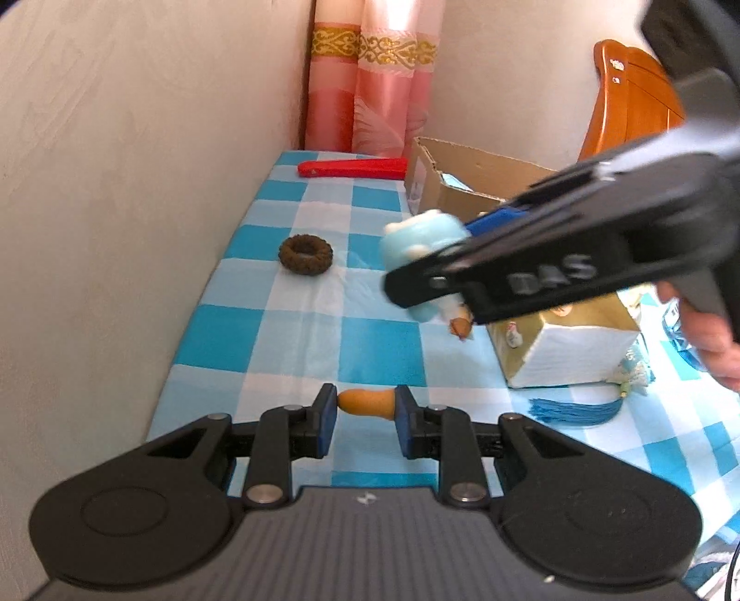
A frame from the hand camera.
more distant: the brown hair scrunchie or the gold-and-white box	The brown hair scrunchie.
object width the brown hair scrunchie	4.5 centimeters.
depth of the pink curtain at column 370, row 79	47.4 centimeters.
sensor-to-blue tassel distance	19.9 centimeters.
